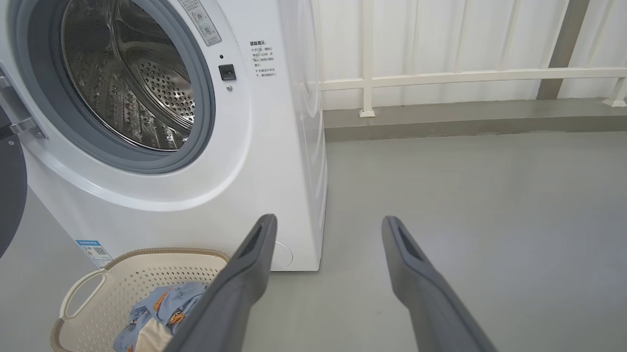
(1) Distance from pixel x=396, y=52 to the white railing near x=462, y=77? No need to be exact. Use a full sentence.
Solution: Between the white railing near x=462, y=77 and pixel x=396, y=52, the distance is 30 cm.
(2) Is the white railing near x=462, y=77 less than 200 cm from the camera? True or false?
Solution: True.
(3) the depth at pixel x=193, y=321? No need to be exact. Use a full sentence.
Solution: The camera is separated from pixel x=193, y=321 by 6 cm.
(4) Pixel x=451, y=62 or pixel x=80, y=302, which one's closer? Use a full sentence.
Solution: Between pixel x=451, y=62 and pixel x=80, y=302, the nearer to the camera turns out to be pixel x=80, y=302.
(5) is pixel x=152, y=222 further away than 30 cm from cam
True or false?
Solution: True.
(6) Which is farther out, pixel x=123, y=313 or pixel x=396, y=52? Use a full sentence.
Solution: Ranking pixel x=123, y=313 and pixel x=396, y=52 by depth, the farther comes out as pixel x=396, y=52.
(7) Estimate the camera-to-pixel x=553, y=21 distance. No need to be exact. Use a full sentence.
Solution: Measured from the camera, pixel x=553, y=21 is 101 cm away.
